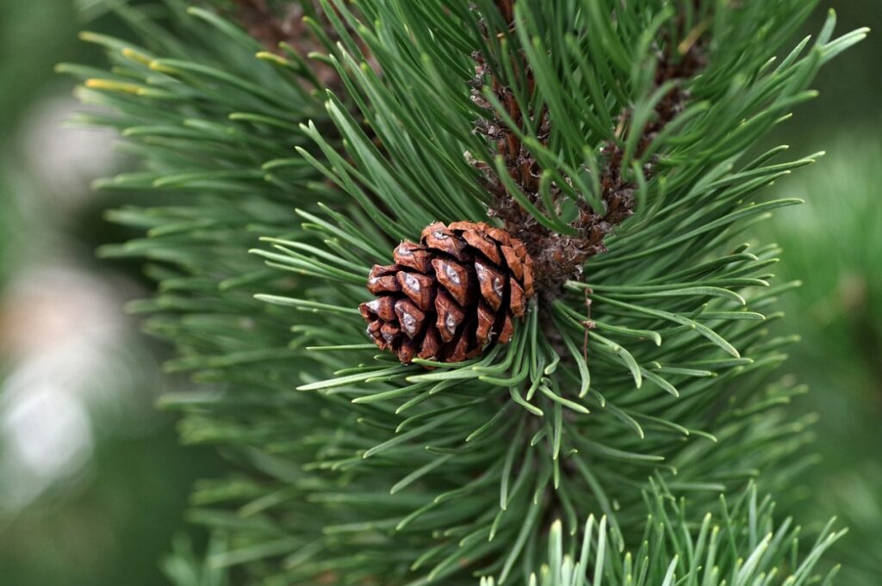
Q: Need the closer of the spot at pixel column 239, row 170 and the pine cone seen at column 449, row 293 to the camera. Reply in plain English.
A: The pine cone seen at column 449, row 293, I think.
Q: What is the direct line distance between the spot at pixel column 529, row 101 and the pine cone seen at column 449, row 293 (cm)? Reply in plain English.
A: approx 4.7 cm
Q: What distance separates the spot at pixel column 239, row 170 from the spot at pixel column 396, row 99 (cm)? Reply in plain English.
A: roughly 7.7 cm
Q: What's the depth to the spot at pixel column 396, row 99 (cm)? Reply in plain English.
A: The depth is 30.6 cm.
Q: Camera-to-spot at pixel column 529, row 101 range (cm)? Reply in plain English.
A: It's roughly 29.4 cm from the lens.
Q: Give the depth of the spot at pixel column 618, row 0 relative to the camera. Answer in cm. Reply in plain English.
A: Approximately 27.5 cm.
